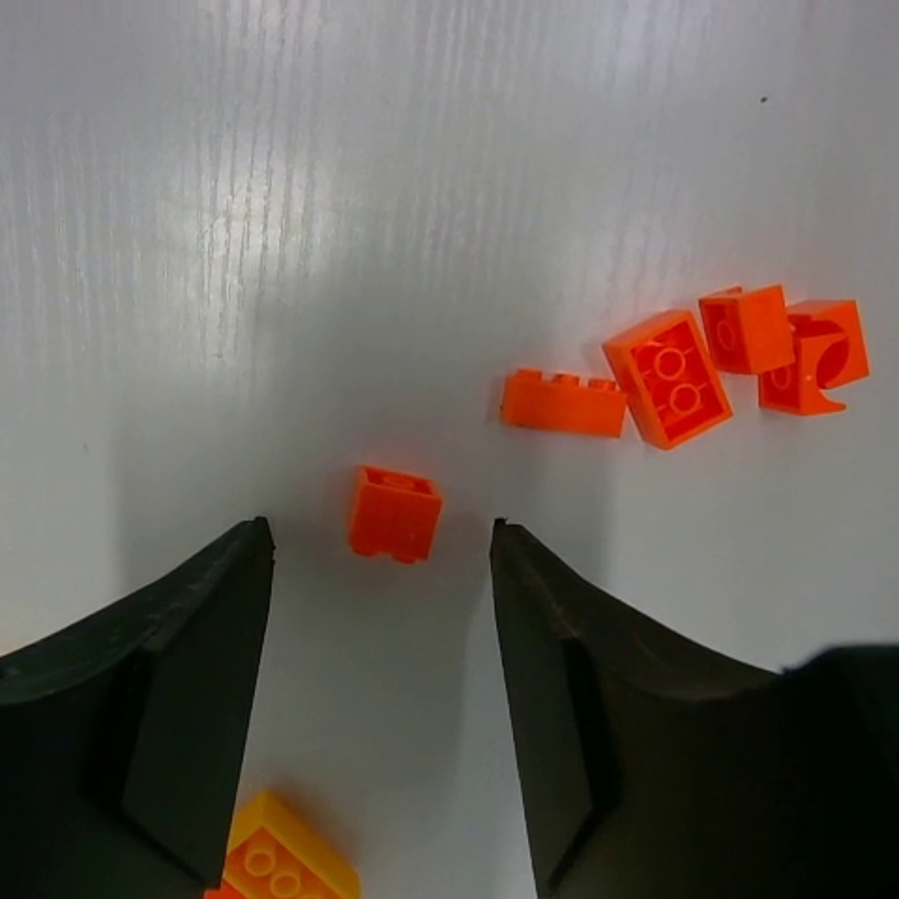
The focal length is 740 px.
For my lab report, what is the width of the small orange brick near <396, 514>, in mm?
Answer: 17 millimetres
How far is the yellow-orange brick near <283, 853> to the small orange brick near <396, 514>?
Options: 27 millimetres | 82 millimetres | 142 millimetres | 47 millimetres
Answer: 82 millimetres
